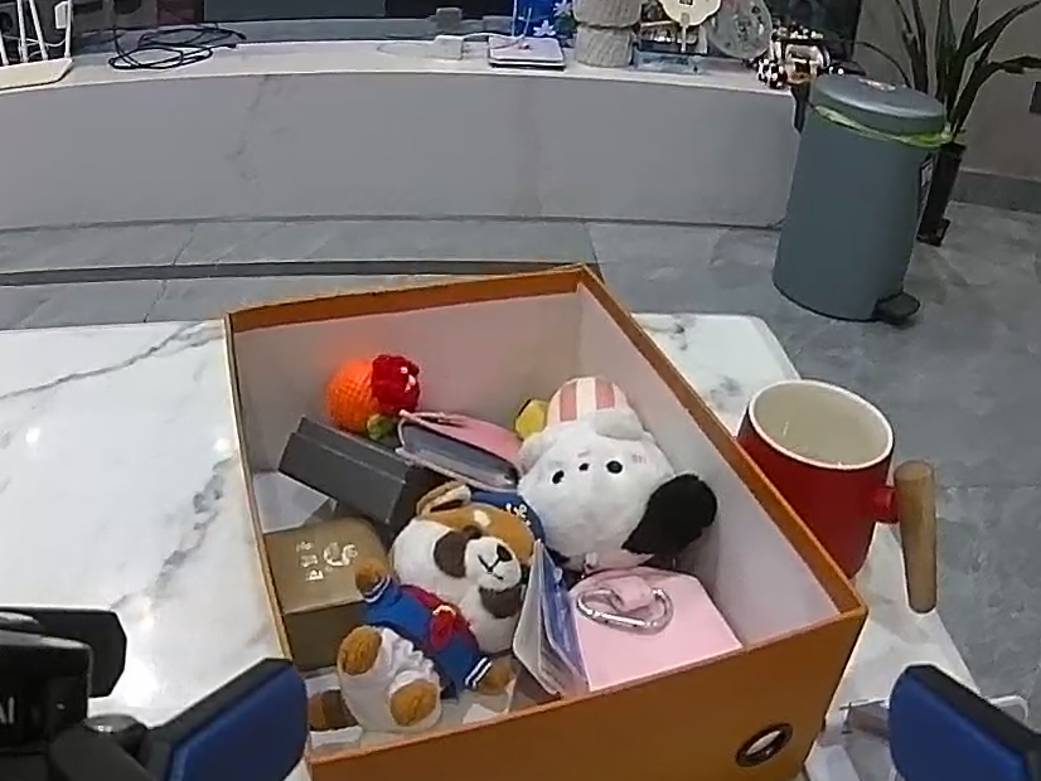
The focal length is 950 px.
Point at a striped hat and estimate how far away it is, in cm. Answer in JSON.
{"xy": [589, 398], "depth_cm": 49.4}
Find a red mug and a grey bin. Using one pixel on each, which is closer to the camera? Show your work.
Red mug: pixel (821, 469), depth: about 46.6 cm
Grey bin: pixel (858, 192), depth: about 151.3 cm
Compare the depths: 46.6 < 151.3
Answer: red mug
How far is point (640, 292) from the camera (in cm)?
164.5
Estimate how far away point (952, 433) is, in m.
1.40
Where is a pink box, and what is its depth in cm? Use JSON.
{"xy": [657, 632], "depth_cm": 43.0}
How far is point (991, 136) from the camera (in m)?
2.15
